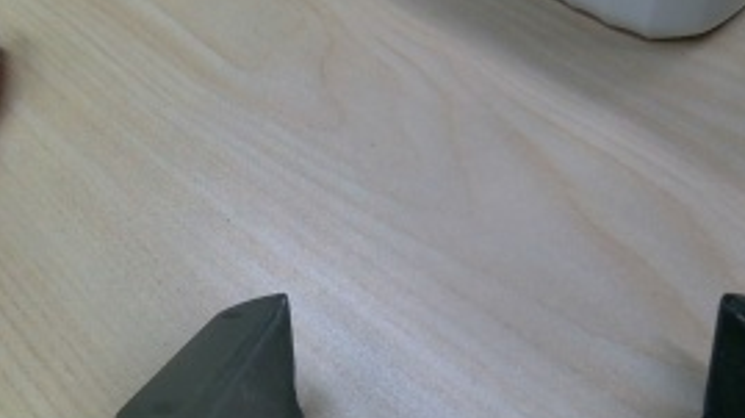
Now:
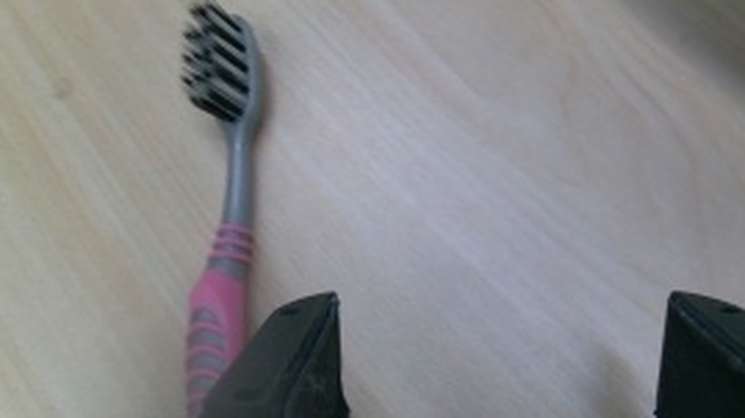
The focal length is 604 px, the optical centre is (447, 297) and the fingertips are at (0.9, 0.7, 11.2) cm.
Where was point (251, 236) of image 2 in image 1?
out of view
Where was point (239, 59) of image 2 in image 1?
out of view
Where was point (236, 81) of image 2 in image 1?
out of view
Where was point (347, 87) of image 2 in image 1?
[105, 72]
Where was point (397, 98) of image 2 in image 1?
[154, 76]
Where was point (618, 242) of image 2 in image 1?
[375, 175]
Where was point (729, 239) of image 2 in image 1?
[487, 163]
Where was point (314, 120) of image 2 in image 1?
[65, 100]
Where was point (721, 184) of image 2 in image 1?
[475, 118]
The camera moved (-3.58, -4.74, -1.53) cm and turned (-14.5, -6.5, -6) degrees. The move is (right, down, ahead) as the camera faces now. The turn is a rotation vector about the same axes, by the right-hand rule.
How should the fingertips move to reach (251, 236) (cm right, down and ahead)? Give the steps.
In image 1: out of view, so can't triangulate
Depth ~ 14.2 cm
Right of the camera = (x - centre x) * depth / focal length = (251 - 447) * 14.2 / 604 = -4.6 cm
Down from the camera = (y - centre y) * depth / focal length = (236 - 297) * 14.2 / 604 = -1.4 cm
From the fingertips = (right, down, depth) - fingertips = (-4.6, -1.4, 14.2) - (0.9, 0.7, 11.2) = (-5.5, -2.1, 3.0) cm
Is that point where the fingertips would close? no
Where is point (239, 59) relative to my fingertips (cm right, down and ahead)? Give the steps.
In image 1: out of view, so can't triangulate
Depth ~ 14.7 cm
Right of the camera = (x - centre x) * depth / focal length = (239 - 447) * 14.7 / 604 = -5.1 cm
Down from the camera = (y - centre y) * depth / focal length = (59 - 297) * 14.7 / 604 = -5.8 cm
From the fingertips = (right, down, depth) - fingertips = (-5.1, -5.8, 14.7) - (0.9, 0.7, 11.2) = (-6.0, -6.5, 3.5) cm
Is that point where the fingertips would close? no
